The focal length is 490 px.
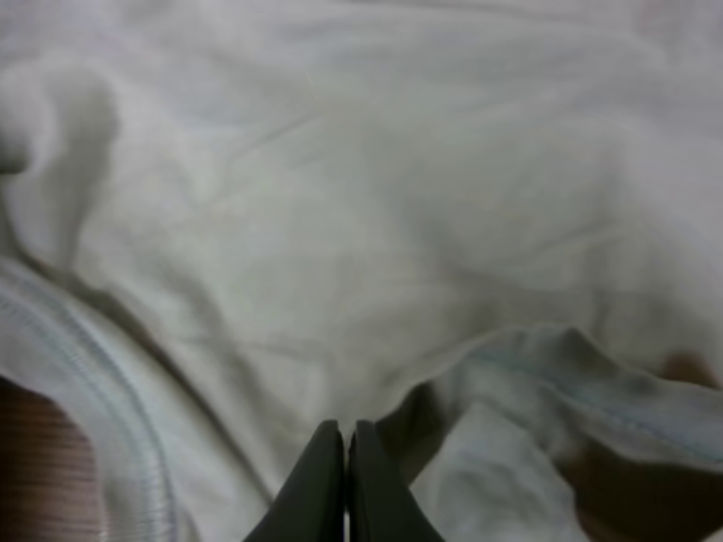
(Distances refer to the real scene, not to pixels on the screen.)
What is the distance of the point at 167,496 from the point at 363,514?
9.7cm

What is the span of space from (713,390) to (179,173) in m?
0.163

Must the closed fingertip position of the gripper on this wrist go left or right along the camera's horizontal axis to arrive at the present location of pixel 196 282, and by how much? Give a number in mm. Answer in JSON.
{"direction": "left", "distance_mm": 42}

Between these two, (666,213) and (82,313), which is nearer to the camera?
(82,313)

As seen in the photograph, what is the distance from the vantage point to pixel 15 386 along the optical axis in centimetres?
12.8

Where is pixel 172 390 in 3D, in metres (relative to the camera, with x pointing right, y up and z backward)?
(-0.051, -0.033, -0.131)

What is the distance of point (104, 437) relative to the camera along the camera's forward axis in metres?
0.131

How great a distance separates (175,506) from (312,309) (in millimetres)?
67

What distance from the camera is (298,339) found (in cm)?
13.7

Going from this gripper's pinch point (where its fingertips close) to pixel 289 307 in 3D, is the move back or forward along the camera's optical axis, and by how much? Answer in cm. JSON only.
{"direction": "forward", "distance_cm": 4.1}

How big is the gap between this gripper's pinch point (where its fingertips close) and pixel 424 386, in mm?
49

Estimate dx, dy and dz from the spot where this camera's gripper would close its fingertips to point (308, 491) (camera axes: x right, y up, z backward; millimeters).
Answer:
(-4, 4, 29)

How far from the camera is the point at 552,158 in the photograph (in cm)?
14.1

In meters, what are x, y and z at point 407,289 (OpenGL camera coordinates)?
(0.013, -0.005, -0.139)

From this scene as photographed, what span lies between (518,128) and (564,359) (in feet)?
0.220

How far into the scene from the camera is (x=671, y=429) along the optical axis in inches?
5.67

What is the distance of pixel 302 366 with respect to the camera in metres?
0.137

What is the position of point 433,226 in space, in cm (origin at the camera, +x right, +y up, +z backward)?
(2.0, 1.3, -13.9)

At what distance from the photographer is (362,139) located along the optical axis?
0.443 ft

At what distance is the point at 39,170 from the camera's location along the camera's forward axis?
125 millimetres

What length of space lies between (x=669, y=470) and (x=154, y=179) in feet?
0.566

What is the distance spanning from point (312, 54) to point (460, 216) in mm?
60

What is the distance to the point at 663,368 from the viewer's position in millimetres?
150

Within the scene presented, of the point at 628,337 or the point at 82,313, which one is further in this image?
the point at 628,337
